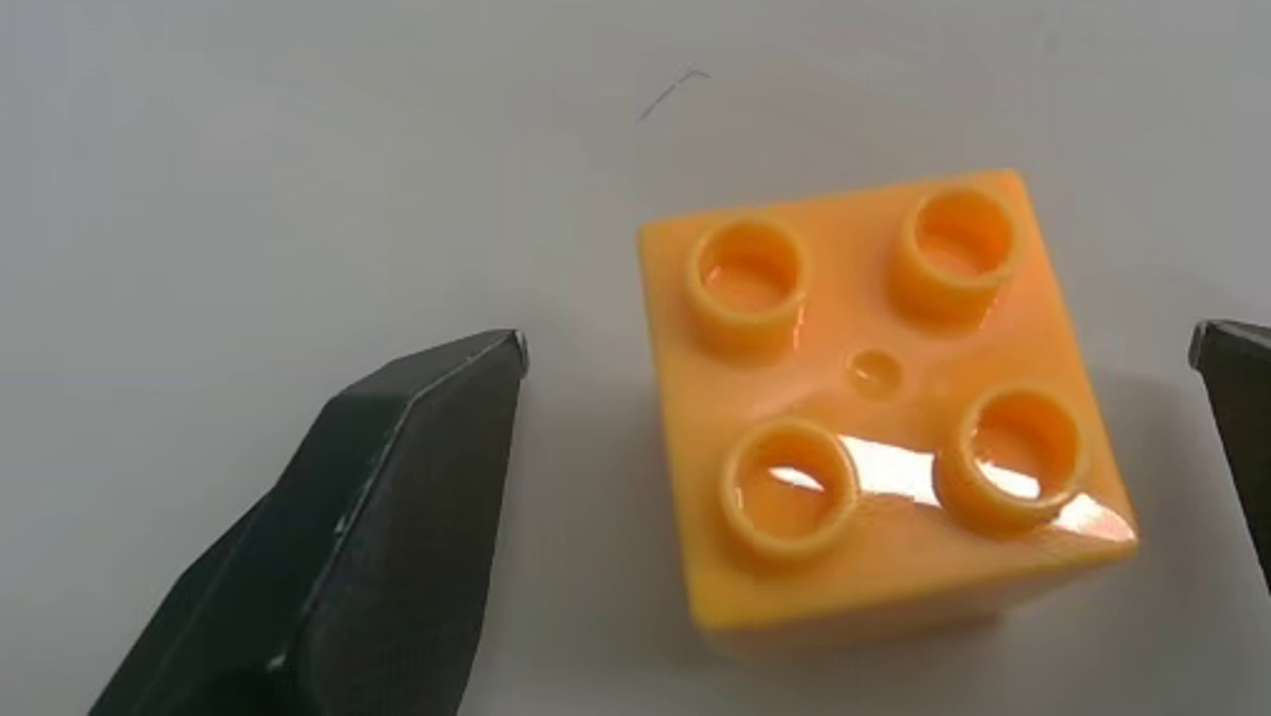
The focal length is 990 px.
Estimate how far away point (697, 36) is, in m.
0.127
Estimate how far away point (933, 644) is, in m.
0.088
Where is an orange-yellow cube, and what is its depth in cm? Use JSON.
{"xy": [872, 400], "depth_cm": 7.9}
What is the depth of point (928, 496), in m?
0.075
